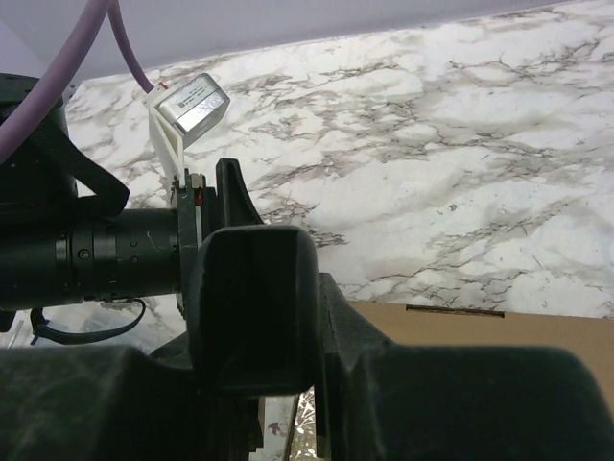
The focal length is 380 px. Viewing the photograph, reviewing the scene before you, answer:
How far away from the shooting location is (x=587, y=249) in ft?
0.967

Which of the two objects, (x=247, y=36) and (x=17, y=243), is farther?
(x=247, y=36)

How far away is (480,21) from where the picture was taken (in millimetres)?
466

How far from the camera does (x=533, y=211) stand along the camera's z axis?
0.323 metres

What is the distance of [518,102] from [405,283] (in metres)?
0.233

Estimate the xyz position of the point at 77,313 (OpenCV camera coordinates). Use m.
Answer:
(-0.250, 0.086, 0.400)

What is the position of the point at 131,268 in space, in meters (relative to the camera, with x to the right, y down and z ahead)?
(-0.099, 0.020, 0.209)

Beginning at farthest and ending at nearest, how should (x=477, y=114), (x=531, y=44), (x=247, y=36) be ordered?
(x=247, y=36) → (x=531, y=44) → (x=477, y=114)

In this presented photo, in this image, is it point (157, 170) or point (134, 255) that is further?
point (157, 170)

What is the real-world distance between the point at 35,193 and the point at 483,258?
311mm

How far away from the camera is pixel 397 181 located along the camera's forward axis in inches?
14.89

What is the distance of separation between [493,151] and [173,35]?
516 mm

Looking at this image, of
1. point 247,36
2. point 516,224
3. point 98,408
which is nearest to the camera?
point 98,408

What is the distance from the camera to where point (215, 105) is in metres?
0.235

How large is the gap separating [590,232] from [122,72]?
0.738 metres

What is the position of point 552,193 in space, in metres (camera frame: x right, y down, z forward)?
(0.212, -0.035, 0.326)

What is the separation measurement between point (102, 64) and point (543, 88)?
0.700 m

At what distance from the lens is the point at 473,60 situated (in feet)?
1.427

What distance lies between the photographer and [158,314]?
0.381 metres

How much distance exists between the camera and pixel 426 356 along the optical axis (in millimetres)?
32

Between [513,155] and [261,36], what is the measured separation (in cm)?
40.9

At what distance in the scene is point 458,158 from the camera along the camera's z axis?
14.64 inches
